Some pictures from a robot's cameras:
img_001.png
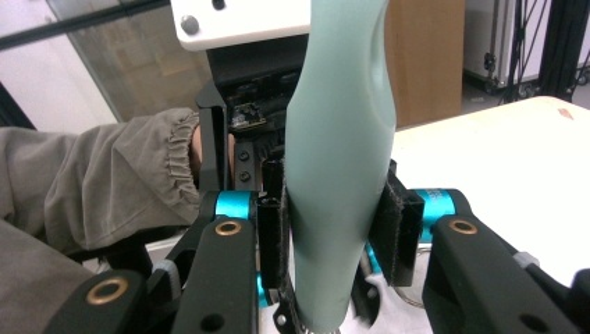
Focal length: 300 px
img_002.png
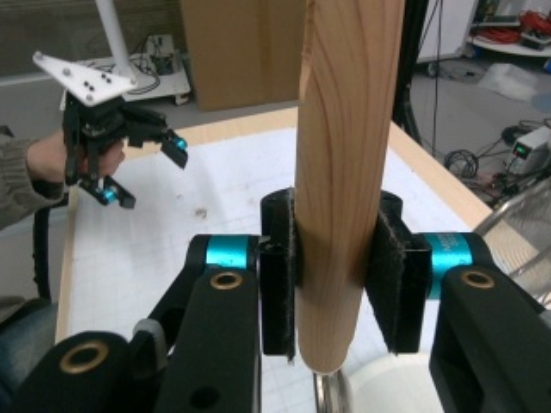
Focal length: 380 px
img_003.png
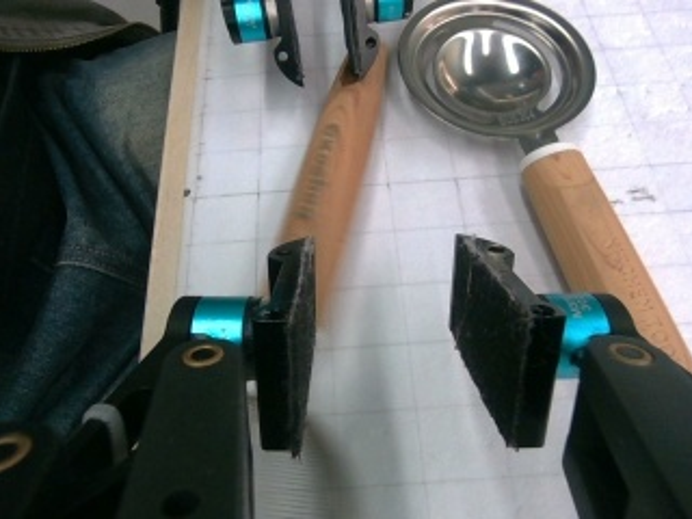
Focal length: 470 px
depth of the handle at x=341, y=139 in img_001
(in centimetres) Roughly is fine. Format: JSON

{"value_cm": 7}

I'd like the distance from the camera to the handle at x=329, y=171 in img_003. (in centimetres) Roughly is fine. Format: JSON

{"value_cm": 15}

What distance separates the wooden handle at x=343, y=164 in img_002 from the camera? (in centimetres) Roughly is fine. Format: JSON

{"value_cm": 8}

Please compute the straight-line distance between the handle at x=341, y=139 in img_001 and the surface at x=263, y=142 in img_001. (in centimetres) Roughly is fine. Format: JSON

{"value_cm": 9}

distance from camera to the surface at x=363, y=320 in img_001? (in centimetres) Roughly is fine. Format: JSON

{"value_cm": 12}

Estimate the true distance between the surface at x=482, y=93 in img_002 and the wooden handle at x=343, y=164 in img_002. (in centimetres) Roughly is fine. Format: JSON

{"value_cm": 252}

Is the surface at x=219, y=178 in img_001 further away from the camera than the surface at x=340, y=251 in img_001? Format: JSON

{"value": true}

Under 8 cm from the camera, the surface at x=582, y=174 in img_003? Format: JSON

{"value": false}

